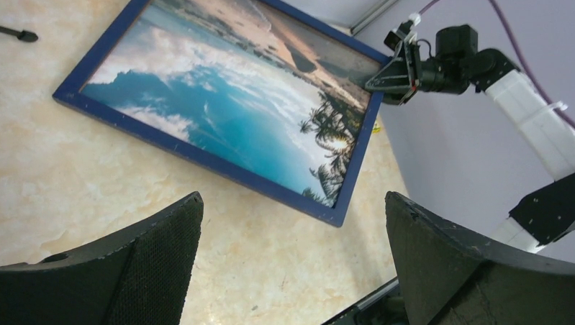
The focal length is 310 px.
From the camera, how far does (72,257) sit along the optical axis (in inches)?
2.97

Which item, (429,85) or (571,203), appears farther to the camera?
(429,85)

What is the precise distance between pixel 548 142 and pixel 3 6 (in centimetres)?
78.6

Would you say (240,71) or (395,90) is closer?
(240,71)

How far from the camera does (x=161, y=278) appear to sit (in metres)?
0.10

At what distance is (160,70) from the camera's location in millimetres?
468

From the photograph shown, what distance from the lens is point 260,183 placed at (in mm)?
446

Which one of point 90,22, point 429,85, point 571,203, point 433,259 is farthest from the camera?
point 429,85

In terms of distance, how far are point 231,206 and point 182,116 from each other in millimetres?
171

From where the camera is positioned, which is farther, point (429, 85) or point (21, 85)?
point (429, 85)

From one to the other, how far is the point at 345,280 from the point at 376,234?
0.494 feet

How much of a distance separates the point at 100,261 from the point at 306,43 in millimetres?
540

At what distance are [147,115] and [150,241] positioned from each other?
38.7 cm

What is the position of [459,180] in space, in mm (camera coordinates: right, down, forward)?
(457, 47, 811)

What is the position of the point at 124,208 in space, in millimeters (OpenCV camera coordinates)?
(-226, 63, 435)

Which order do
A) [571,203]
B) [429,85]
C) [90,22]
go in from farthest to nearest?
[429,85], [90,22], [571,203]

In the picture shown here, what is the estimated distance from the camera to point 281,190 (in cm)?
45.1

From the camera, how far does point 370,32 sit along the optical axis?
38.36 inches

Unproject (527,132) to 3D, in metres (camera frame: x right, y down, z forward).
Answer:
(0.366, -0.045, 0.460)

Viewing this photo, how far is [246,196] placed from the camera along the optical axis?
55.5 cm

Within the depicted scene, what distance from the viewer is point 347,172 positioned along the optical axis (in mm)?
489

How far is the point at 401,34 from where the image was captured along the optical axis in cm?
58.6

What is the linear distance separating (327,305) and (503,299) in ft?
1.88
